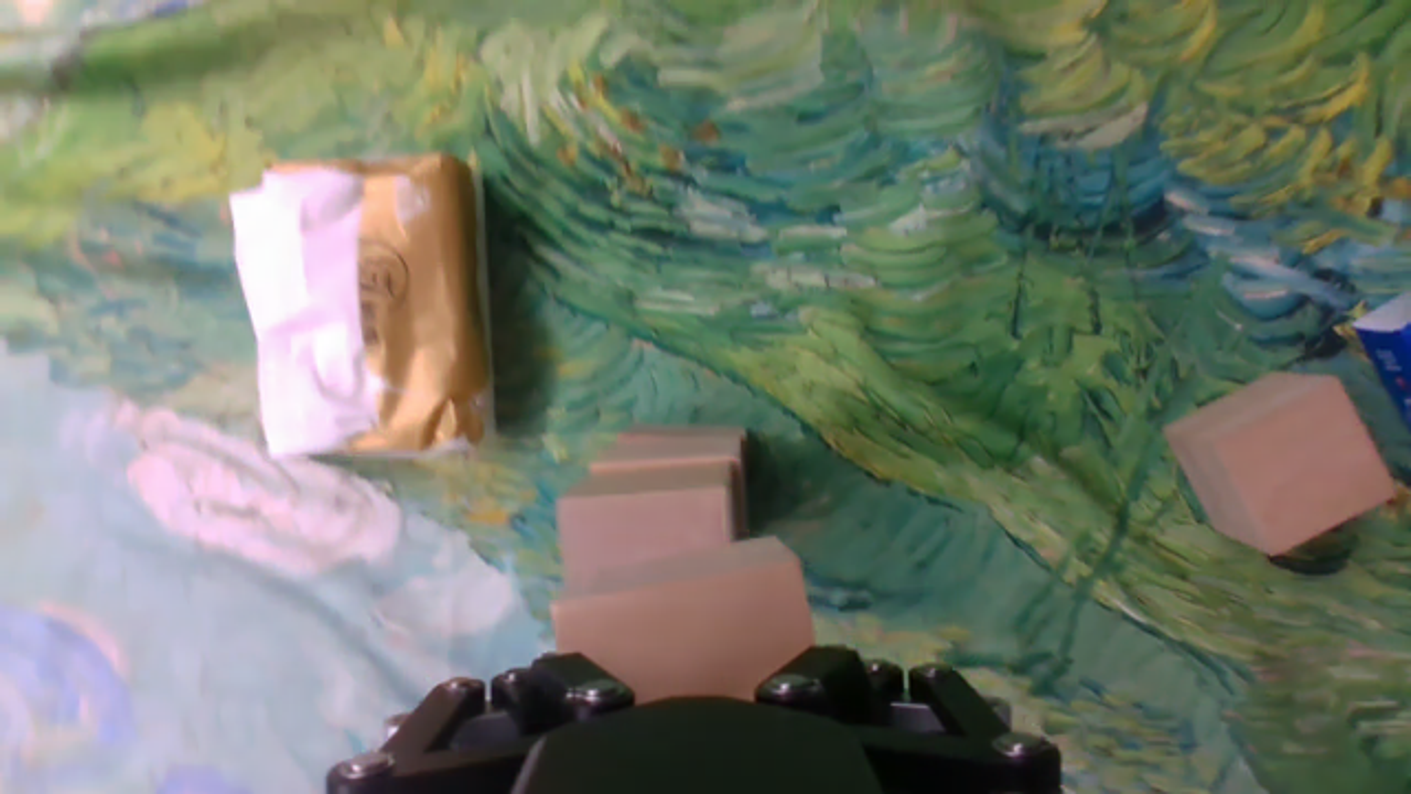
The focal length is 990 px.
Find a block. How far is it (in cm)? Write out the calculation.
Pixel: (1275, 451)
Edge pixels: (1244, 389), (1317, 535)
Apparent size = sqrt((1317 - 1244)^2 + (535 - 389)^2) = 163 px
Real size ≈ 7.5 cm
Depth = focal length * real size / apparent size = 990 * 7.5 / 163 = 45.6 cm
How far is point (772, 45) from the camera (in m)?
0.495
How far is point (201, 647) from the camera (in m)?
0.524
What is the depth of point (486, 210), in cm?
50.6
